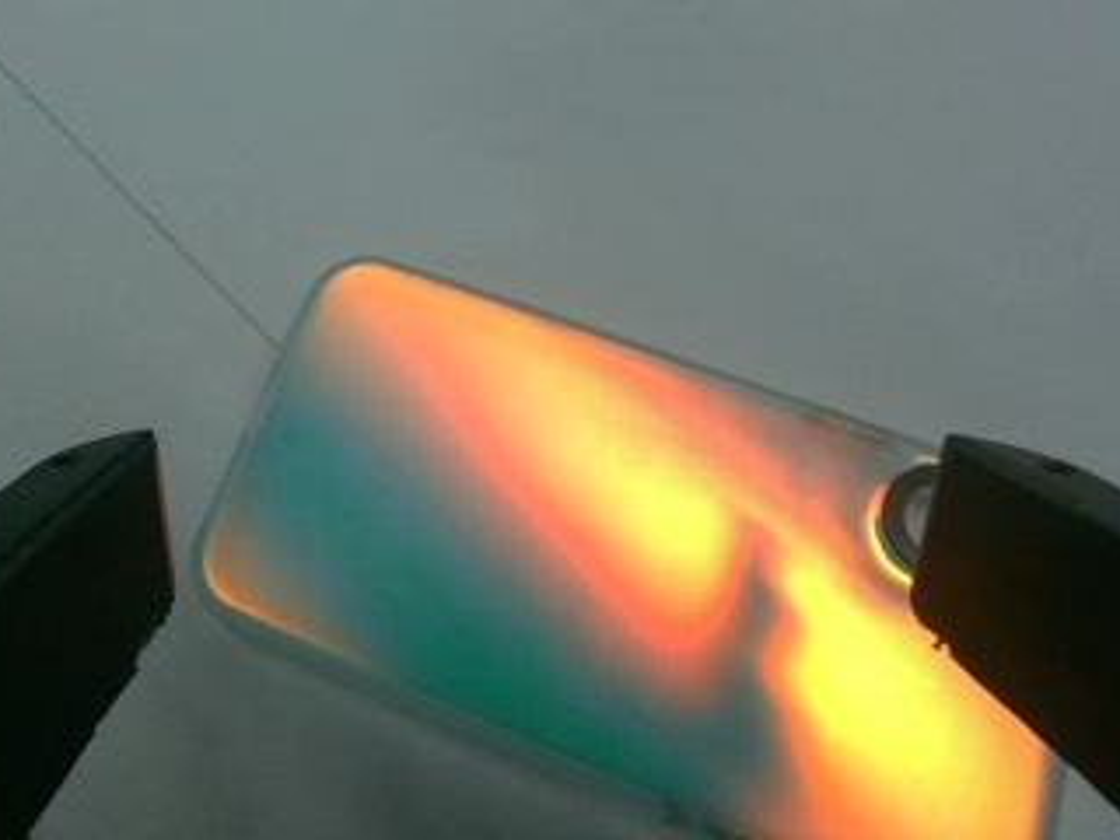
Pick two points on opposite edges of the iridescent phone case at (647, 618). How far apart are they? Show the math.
Physical span ≈ 7.8 cm
Edges: (592, 782), (730, 378)
Span in pixels = √((730 − 592)² + (782 − 378)²) = 427 px
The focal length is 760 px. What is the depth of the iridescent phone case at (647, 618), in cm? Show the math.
Depth = focal length × physical span / span in pixels = 760 × 7.8 / 427 = 13.9 cm
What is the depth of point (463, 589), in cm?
14.1
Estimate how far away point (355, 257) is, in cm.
16.2
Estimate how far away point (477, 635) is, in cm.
13.9
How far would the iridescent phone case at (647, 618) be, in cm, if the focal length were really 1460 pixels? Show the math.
Depth = focal length × physical span / span in pixels = 1460 × 7.8 / 427 = 26.7 cm
